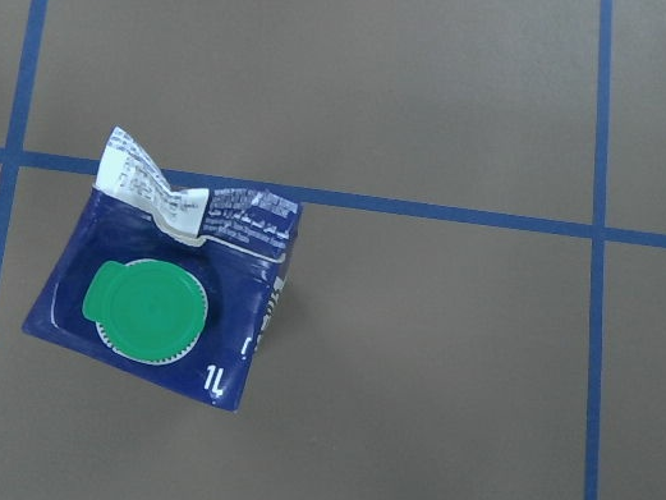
I wonder if the surface at (279, 431) is further away from the camera than the surface at (166, 320).
(1) Yes
(2) No
(1)
What distance is the surface at (9, 441) from the camera at?
(1) 20.4 cm
(2) 35.5 cm
(2)
I'd like the distance from the camera to the surface at (445, 128).
(1) 42.4 cm
(2) 21.6 cm
(1)
How long would a straight line from the surface at (263, 177) to the surface at (166, 320) be?
(1) 22.4 cm
(2) 10.9 cm
(3) 5.3 cm
(1)
Estimate the real-world distance between the surface at (541, 460) and the surface at (445, 128).
(1) 13.2 cm
(2) 24.0 cm
(3) 7.3 cm
(2)
Tell me how far into the scene the surface at (541, 460) sits, measured from the camera.
(1) 40.7 cm
(2) 66.8 cm
(1)
What's the straight distance from the surface at (279, 431) over to the surface at (510, 183)?
(1) 14.8 cm
(2) 23.5 cm
(2)
i need the depth for the surface at (263, 177)
(1) 39.9 cm
(2) 123.1 cm
(3) 70.1 cm
(1)
